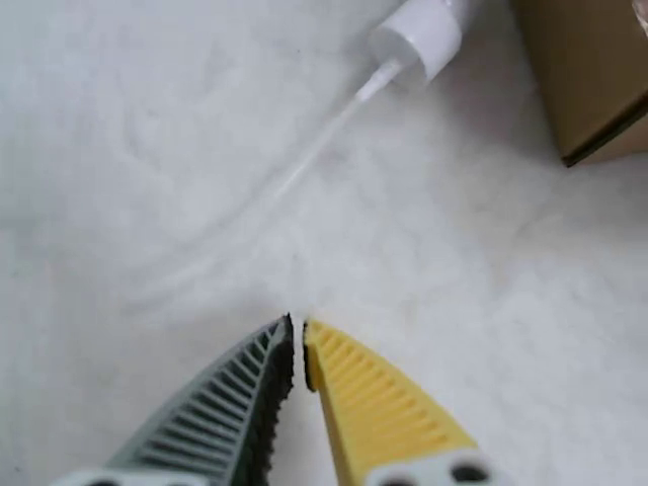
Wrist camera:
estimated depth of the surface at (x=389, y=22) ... 14.5 centimetres
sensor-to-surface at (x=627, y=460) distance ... 13.5 centimetres
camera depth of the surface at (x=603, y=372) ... 13.9 centimetres
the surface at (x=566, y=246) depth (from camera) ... 14.6 centimetres
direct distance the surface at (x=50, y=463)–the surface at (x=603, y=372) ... 17.7 centimetres
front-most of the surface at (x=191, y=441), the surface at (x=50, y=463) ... the surface at (x=191, y=441)
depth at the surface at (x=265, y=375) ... 10.4 centimetres
